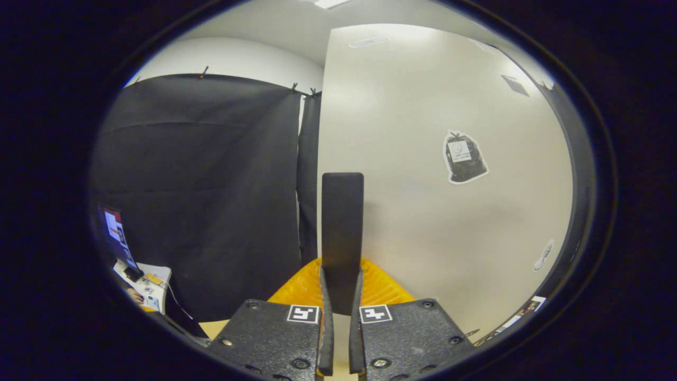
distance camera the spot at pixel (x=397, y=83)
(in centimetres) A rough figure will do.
15 centimetres.
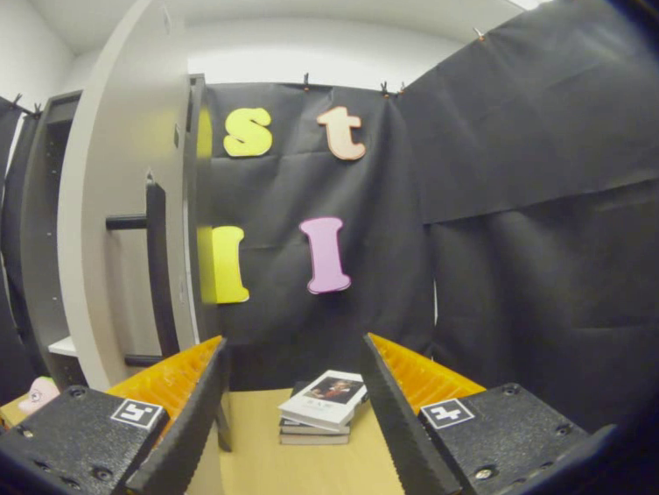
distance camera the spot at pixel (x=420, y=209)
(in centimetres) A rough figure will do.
99 centimetres.
